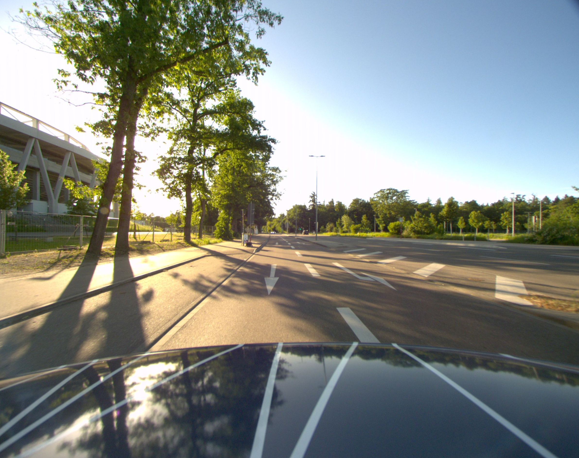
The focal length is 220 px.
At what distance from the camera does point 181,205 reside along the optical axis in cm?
2020

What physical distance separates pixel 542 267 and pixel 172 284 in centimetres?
1378

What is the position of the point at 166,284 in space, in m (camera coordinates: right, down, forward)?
(-3.76, 1.68, 6.57)

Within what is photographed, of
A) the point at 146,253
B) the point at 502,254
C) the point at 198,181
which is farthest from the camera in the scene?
the point at 198,181

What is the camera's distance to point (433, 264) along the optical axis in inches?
407

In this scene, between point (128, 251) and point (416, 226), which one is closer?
point (128, 251)

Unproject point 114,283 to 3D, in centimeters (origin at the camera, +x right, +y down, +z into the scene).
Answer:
(-504, 156, 615)

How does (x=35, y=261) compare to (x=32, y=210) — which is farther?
(x=32, y=210)

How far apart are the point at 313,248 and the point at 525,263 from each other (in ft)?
41.0

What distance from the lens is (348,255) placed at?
46.4 ft

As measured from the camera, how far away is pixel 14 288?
521cm

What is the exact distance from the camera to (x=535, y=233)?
21.5 m

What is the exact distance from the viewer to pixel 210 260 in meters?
11.7

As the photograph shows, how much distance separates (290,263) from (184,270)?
4978mm

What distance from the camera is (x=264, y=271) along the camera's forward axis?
30.1ft

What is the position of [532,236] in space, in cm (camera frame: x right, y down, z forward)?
(2272, 68, 2172)

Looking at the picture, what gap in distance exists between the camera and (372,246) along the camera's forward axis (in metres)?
21.7

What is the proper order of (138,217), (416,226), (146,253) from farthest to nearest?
(416,226) > (138,217) > (146,253)

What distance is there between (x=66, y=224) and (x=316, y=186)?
171 ft

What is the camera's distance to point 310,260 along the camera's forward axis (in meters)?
12.5

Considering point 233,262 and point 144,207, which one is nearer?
point 233,262

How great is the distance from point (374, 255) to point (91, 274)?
44.6 feet

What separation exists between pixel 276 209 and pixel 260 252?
3815 centimetres
